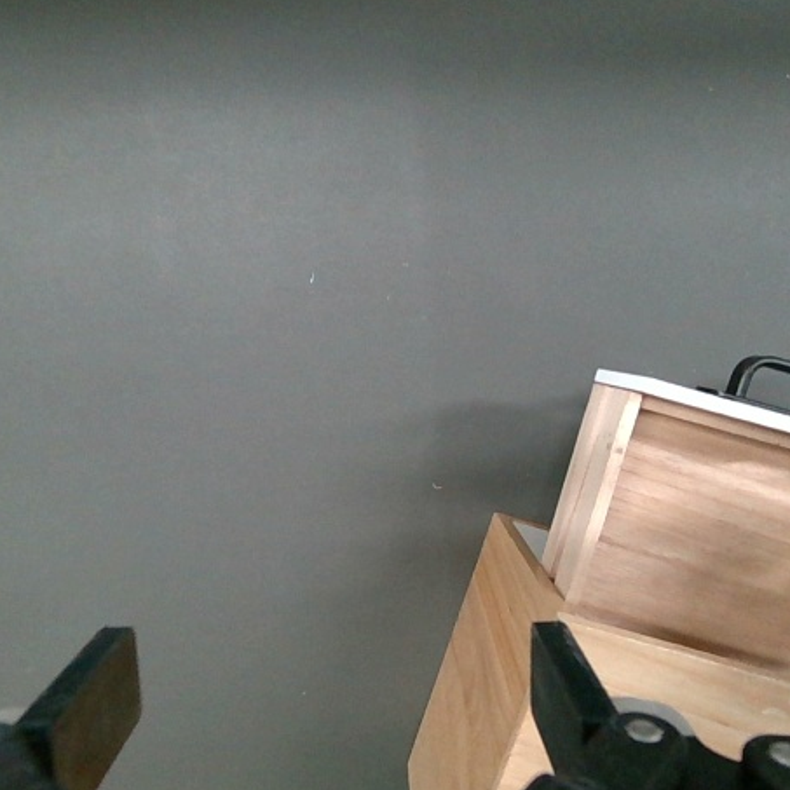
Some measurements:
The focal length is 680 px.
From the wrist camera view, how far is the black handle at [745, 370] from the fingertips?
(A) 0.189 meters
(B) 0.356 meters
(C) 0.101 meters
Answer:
(B) 0.356 meters
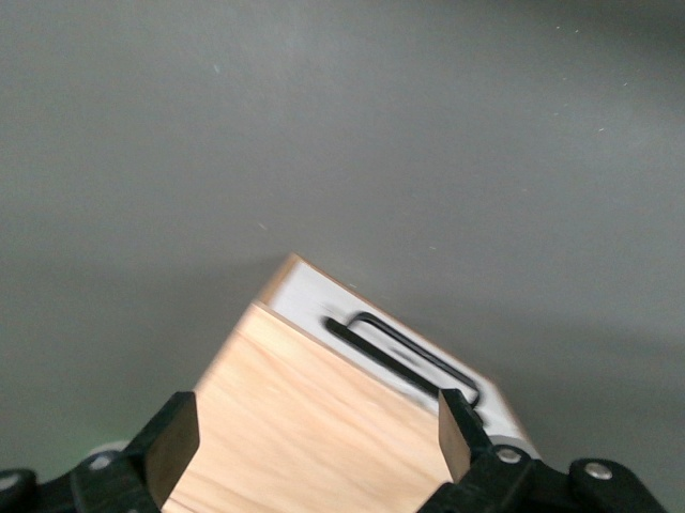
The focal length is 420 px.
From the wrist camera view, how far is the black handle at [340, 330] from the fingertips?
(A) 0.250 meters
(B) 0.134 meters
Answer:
(A) 0.250 meters
